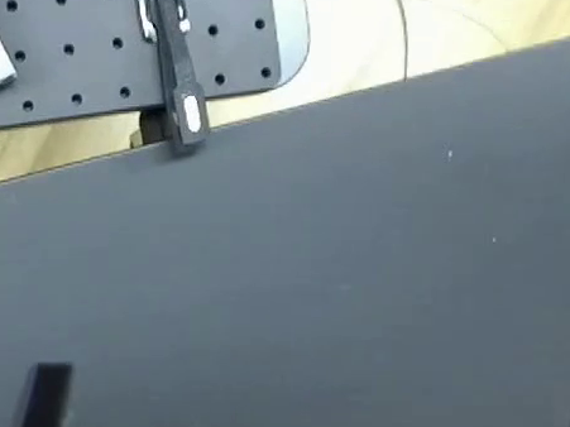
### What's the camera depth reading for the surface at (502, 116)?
Close to 26.3in.

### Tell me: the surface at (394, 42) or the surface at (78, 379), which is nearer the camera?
Pretty sure it's the surface at (78, 379).

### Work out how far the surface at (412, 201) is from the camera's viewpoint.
Estimated at 25.7in.

